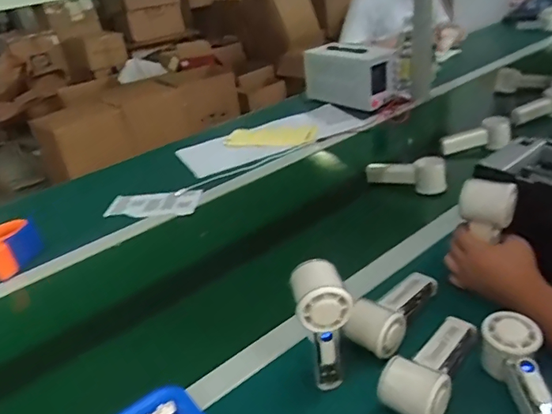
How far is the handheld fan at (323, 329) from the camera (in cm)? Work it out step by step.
Opposite edges: (306, 261), (341, 384)
Physical size: about 14.6 cm
Size in pixels = sqrt((341 - 306)^2 + (384 - 261)^2) = 128 px
Focal length: about 480 px
Distance from the camera = focal length * physical size / size in pixels = 480 * 14.6 / 128 = 54.8 cm
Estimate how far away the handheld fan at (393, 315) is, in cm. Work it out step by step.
Opposite edges: (417, 272), (365, 348)
Physical size: about 12.2 cm
Size in pixels = sqrt((417 - 365)^2 + (348 - 272)^2) = 92 px
Distance from the camera = focal length * physical size / size in pixels = 480 * 12.2 / 92 = 63.7 cm
